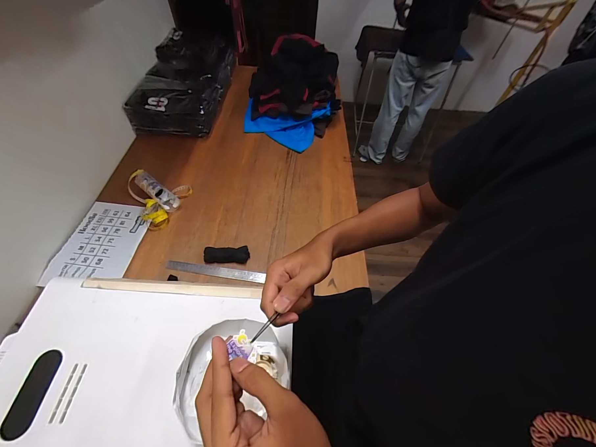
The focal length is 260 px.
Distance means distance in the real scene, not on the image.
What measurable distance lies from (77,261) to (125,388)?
47.8 cm

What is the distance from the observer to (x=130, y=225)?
32.31 inches

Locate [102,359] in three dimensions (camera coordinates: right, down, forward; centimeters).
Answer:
(-34.9, 24.3, 46.2)

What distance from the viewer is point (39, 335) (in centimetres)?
46.8

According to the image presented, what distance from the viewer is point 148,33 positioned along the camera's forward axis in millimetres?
1129

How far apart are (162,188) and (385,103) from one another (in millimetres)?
1680

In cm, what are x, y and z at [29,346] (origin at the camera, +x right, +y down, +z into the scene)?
(-47.5, 21.8, 45.8)

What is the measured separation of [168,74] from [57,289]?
0.99 metres

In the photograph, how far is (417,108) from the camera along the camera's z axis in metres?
1.94

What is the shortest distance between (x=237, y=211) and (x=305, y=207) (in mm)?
237

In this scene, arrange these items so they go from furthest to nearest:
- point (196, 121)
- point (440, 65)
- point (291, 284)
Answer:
1. point (440, 65)
2. point (196, 121)
3. point (291, 284)

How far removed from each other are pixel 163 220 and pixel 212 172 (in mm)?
261

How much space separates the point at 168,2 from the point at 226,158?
877mm

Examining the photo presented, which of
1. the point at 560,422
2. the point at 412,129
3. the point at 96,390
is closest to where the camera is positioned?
the point at 560,422

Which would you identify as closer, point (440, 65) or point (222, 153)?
point (222, 153)

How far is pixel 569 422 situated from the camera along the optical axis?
0.577 feet

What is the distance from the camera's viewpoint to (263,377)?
0.22 m

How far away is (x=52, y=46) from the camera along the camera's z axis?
2.965ft

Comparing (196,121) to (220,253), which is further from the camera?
(196,121)

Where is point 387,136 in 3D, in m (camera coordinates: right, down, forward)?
(0.736, -0.712, 2.116)

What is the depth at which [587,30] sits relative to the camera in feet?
3.65

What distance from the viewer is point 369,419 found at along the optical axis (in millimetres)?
601

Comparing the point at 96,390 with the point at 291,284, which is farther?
the point at 96,390
